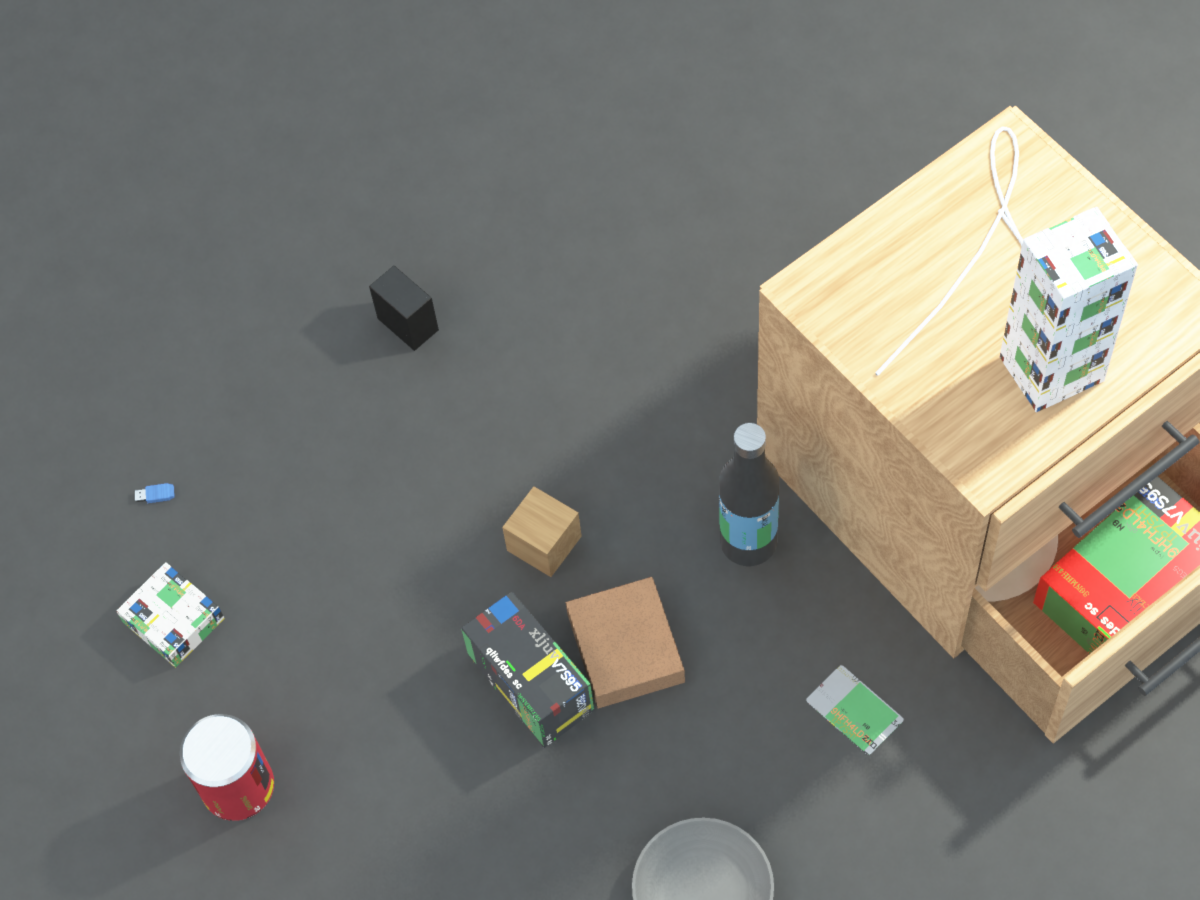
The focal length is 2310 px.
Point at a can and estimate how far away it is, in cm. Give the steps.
Position in the image: (227, 767)
Edge pixels: (193, 785), (260, 750)
Size in pixels = sqrt((260 - 193)^2 + (785 - 750)^2) = 76 px
Real size ≈ 7.2 cm
Distance from the camera = focal length * real size / size in pixels = 2310 * 7.2 / 76 = 218.8 cm
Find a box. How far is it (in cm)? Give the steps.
Position in the image: (1066, 308)
Edge pixels: (1011, 298), (1121, 321)
Size in pixels = sqrt((1121 - 1011)^2 + (321 - 298)^2) = 112 px
Real size ≈ 9.7 cm
Distance from the camera = focal length * real size / size in pixels = 2310 * 9.7 / 112 = 200.1 cm
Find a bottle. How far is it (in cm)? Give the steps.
Position in the image: (749, 500)
Edge pixels: (719, 494), (778, 494)
Size in pixels = 778 - 719 = 59 px
Real size ≈ 5.8 cm
Distance from the camera = focal length * real size / size in pixels = 2310 * 5.8 / 59 = 227.1 cm
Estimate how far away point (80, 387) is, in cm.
255.6
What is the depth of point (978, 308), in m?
2.16
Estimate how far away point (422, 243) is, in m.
2.62
